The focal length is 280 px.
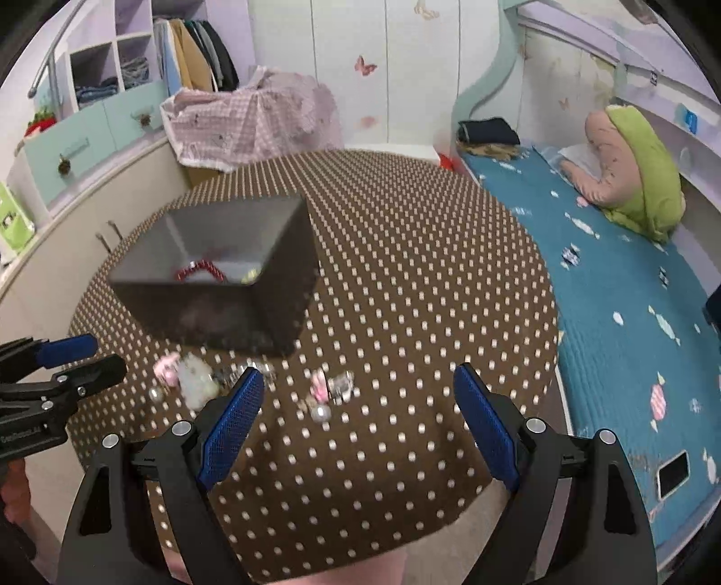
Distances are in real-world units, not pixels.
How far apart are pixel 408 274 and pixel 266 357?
127 mm

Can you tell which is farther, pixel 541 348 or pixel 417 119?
pixel 417 119

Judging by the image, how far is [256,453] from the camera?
13.3 cm

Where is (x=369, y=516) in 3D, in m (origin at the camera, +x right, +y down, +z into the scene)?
(0.007, 0.108, 0.107)

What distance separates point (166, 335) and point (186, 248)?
9.8 cm

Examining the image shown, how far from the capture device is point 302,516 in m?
0.11

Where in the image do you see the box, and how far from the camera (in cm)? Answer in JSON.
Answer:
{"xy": [234, 288], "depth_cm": 13.0}

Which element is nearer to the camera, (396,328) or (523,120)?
(396,328)

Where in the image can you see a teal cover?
(630,315)

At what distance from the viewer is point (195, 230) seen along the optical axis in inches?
8.74

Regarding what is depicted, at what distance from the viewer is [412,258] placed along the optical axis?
0.769ft

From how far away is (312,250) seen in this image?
209mm

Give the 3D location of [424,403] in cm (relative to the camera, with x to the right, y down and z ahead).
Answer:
(4.0, 6.0, 14.8)

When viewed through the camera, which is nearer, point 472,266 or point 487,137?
point 472,266

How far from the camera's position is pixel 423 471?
121 millimetres

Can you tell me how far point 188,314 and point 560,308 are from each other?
71.3 cm

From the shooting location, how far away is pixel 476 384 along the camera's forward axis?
9.4 centimetres

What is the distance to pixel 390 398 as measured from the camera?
15.3 cm

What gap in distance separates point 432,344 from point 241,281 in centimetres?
12.2
